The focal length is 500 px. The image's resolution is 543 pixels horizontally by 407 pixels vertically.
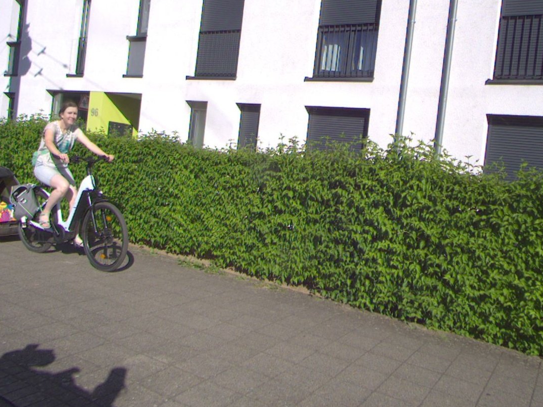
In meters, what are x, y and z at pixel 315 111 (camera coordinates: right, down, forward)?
(0.90, -1.77, 9.76)

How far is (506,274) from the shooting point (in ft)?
14.0

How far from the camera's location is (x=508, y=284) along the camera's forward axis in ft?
13.8

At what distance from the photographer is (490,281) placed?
4278 mm

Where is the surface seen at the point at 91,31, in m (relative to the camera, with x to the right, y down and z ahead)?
(-4.78, -4.44, 13.62)

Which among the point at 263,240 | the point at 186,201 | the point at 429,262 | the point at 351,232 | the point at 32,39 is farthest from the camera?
the point at 32,39

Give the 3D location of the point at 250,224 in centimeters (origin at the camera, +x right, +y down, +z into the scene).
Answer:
(-24, 24, 601)

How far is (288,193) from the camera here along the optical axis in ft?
18.3

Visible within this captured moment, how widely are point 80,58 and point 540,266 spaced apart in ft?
44.1

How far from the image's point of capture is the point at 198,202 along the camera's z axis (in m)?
6.50

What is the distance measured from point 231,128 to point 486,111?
5362 mm

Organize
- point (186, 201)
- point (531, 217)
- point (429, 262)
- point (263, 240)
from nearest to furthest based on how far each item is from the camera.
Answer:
point (531, 217) < point (429, 262) < point (263, 240) < point (186, 201)

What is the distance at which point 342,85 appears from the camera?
361 inches

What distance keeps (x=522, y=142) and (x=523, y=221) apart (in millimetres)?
4005

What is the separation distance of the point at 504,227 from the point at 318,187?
193 centimetres

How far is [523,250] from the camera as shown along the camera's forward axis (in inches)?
163

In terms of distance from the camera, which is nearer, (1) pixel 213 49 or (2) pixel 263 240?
(2) pixel 263 240

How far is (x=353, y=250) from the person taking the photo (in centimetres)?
514

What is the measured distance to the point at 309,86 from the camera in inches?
377

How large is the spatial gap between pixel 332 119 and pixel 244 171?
4.01 meters

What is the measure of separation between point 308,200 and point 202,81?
260 inches

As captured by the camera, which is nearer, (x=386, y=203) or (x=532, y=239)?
(x=532, y=239)

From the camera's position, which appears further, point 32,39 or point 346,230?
point 32,39
